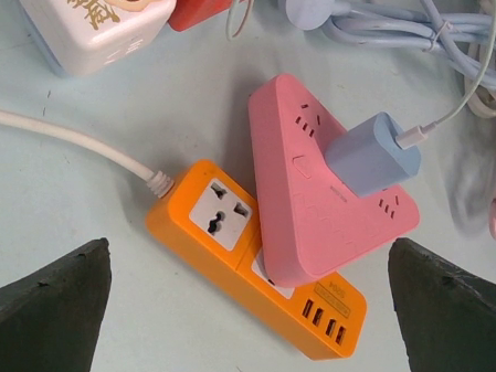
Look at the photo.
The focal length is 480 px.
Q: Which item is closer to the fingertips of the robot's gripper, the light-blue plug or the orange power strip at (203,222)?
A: the orange power strip
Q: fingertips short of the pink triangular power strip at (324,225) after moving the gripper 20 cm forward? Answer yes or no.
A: no
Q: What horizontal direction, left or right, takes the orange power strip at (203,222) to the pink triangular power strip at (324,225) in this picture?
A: right
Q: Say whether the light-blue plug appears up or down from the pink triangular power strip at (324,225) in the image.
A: up
